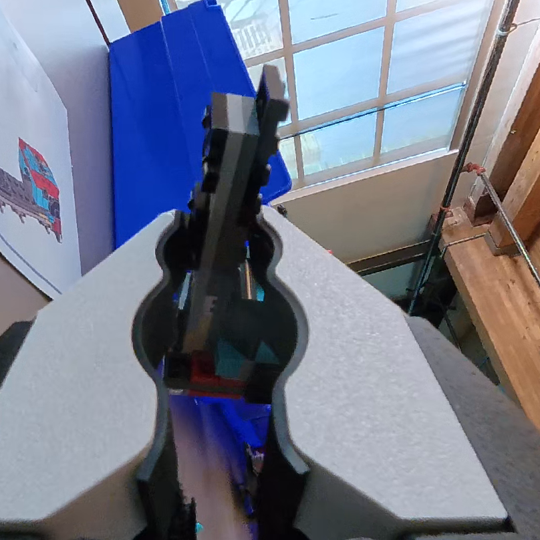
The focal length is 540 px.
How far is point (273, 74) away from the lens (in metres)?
0.12

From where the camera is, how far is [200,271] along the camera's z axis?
128 mm

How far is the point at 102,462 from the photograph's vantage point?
0.07 meters

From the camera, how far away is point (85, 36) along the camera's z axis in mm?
382

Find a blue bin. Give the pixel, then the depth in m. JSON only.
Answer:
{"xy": [171, 128], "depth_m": 0.352}

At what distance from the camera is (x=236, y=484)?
1.664 feet

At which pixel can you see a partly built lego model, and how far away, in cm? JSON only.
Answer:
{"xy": [230, 218], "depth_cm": 12.3}
